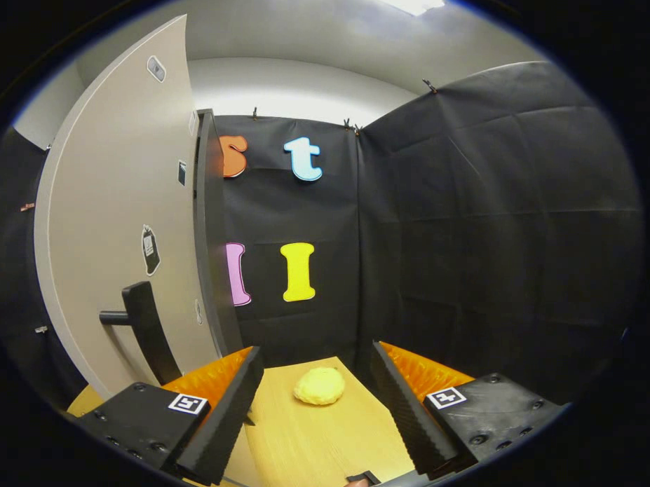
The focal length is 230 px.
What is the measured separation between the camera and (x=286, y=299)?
1.008 meters

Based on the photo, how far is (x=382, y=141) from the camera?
39.41 inches

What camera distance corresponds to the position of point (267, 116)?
0.996 metres

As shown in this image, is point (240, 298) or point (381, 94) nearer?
point (240, 298)

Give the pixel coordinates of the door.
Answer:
(120, 219)

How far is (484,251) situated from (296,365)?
0.847m

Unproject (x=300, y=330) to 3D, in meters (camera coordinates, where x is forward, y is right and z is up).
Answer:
(1.030, -0.116, -0.486)

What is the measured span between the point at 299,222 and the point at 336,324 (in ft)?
2.046

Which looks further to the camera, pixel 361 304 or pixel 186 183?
pixel 361 304

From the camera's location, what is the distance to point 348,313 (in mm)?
1134

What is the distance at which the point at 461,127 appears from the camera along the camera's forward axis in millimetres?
594

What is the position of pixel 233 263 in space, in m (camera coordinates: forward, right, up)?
(0.909, -0.394, -0.096)

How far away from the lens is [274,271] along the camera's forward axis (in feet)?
3.248

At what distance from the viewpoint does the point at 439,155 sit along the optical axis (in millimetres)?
712

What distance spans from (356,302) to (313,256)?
0.373 meters

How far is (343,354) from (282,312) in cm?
46.7

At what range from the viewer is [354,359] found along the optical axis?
115.8 cm
